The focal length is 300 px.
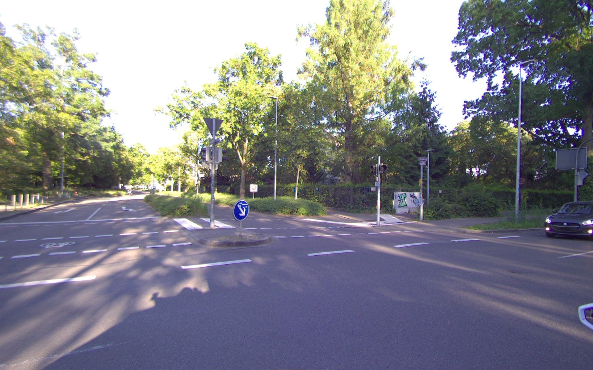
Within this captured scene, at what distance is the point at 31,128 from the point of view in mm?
34000

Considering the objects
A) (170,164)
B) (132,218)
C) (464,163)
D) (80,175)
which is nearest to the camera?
(132,218)

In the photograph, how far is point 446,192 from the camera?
25005 mm

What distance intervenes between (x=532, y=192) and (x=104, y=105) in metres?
57.7

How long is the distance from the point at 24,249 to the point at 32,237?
2.34 m

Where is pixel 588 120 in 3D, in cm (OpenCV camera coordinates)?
(2300, -515, 2416)

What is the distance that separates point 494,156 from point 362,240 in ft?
125

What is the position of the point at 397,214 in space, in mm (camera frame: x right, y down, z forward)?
(6353, 1662, 19504)

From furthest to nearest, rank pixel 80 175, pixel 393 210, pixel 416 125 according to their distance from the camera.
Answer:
1. pixel 80 175
2. pixel 416 125
3. pixel 393 210

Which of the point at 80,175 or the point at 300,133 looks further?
the point at 80,175

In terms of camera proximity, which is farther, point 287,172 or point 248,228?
point 287,172

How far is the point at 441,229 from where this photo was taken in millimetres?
14208

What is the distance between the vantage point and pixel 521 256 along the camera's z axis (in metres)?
7.69

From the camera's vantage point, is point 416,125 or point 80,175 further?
point 80,175

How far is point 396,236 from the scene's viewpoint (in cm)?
1113

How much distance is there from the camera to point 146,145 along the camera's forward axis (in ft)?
227

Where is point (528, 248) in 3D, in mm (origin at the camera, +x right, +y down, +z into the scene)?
(6702, 1720, 8879)

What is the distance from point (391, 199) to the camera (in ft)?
71.0

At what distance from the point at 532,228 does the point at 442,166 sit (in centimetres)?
1227

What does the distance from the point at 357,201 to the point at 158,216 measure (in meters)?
13.0

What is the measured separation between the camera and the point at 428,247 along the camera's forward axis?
29.0 ft

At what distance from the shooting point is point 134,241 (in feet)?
29.2

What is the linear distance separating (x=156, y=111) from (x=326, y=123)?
14883 millimetres
